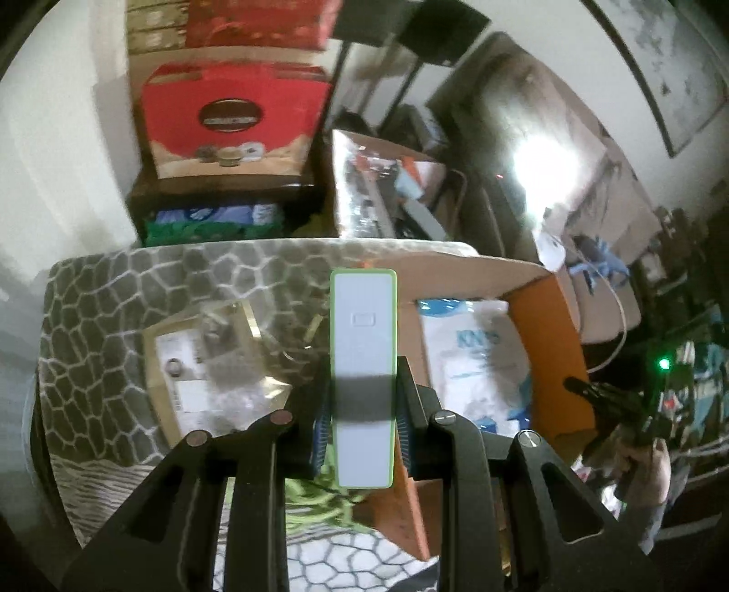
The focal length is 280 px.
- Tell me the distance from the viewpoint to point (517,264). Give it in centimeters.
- The depth is 30.1 centimeters.
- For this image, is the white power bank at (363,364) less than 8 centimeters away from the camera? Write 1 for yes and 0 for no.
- 0
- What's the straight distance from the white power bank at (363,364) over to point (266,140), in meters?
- ~0.516 meters
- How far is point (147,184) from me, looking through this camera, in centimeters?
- The camera is 44.1 centimeters from point (147,184).
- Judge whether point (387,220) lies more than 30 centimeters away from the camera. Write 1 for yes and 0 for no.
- 1
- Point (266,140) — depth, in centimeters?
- It's 46.5 centimeters away.
